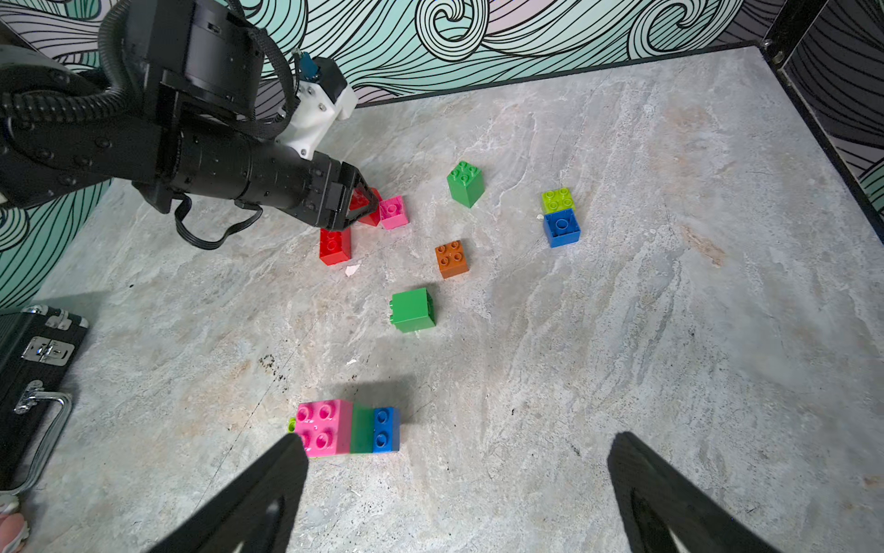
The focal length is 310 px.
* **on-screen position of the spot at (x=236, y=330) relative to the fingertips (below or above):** above
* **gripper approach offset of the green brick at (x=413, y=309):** 21.7 cm
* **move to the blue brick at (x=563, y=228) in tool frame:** right: 12.7 cm, down: 2.8 cm, forward: 27.9 cm
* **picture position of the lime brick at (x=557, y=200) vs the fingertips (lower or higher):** higher
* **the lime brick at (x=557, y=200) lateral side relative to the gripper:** right
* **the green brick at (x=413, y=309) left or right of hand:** left
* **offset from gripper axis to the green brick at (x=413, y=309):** left: 4.2 cm, down: 9.2 cm
